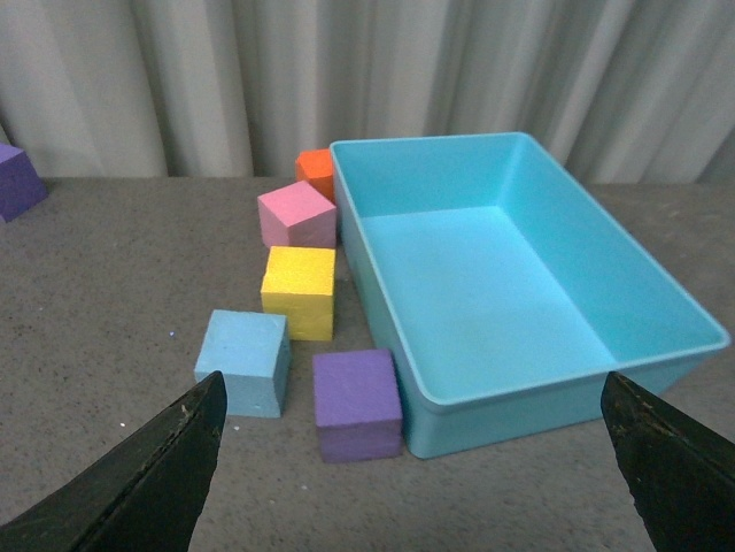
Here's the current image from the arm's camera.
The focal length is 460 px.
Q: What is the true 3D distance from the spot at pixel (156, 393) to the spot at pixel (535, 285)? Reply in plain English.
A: That's roughly 0.384m.
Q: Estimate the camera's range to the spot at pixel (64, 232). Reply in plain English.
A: It's roughly 0.506m from the lens.
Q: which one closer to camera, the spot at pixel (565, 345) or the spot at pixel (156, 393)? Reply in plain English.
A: The spot at pixel (156, 393).
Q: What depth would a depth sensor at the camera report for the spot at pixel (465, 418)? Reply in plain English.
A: It's about 0.297m away.
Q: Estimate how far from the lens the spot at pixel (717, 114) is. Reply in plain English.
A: The depth is 0.616m.
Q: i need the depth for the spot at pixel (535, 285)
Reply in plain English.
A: The camera is 0.493m from the spot at pixel (535, 285).
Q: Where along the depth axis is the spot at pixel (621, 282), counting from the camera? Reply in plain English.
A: 0.411m or so.
